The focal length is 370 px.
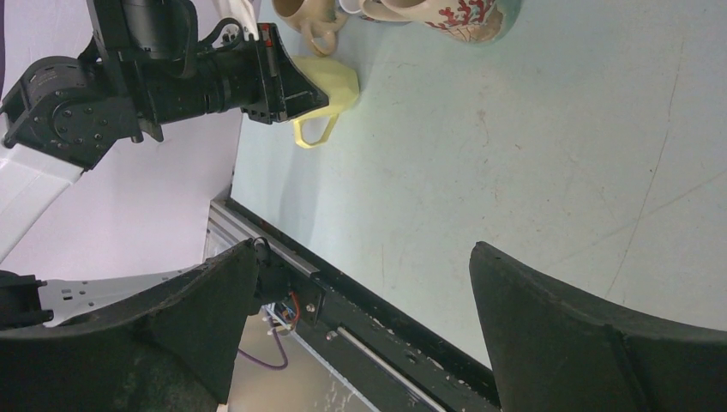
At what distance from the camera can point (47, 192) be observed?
0.304 metres

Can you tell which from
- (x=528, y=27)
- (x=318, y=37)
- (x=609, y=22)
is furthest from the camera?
(x=318, y=37)

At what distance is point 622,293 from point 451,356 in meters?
0.209

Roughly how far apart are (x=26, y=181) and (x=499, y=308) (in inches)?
14.19

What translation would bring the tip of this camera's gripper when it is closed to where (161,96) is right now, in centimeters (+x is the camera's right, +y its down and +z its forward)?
(-17.9, -11.3, 17.3)

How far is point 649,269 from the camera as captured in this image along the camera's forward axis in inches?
12.41

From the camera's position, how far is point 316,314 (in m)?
0.596

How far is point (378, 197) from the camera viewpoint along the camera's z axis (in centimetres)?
51.5

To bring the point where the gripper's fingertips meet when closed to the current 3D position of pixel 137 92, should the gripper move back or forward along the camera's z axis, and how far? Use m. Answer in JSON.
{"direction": "forward", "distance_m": 0.157}

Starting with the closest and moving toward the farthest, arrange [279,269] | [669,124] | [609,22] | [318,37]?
[669,124] → [609,22] → [318,37] → [279,269]

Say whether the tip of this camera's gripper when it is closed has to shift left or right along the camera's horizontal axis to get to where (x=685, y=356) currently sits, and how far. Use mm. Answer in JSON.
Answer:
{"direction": "right", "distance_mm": 45}

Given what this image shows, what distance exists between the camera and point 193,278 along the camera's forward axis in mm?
102

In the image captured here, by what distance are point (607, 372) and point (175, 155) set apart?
2.703 feet

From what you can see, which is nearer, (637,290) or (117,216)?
(637,290)

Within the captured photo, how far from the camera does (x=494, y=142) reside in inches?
15.86

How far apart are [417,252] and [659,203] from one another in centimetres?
25.3

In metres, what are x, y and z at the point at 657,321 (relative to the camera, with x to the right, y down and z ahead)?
(0.058, 0.023, 0.073)

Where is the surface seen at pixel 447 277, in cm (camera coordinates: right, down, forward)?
(9.8, 8.6, 44.6)

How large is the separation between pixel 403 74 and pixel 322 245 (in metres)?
0.288

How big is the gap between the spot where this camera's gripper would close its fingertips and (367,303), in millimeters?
410

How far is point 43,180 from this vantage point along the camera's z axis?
0.296 metres

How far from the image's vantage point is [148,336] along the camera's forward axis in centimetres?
7.4

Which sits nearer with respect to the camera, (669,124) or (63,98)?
(63,98)

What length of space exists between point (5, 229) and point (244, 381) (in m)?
0.581

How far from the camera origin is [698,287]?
295mm

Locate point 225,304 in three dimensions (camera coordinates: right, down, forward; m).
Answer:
(-0.044, 0.030, 0.115)

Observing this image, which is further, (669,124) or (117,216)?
(117,216)
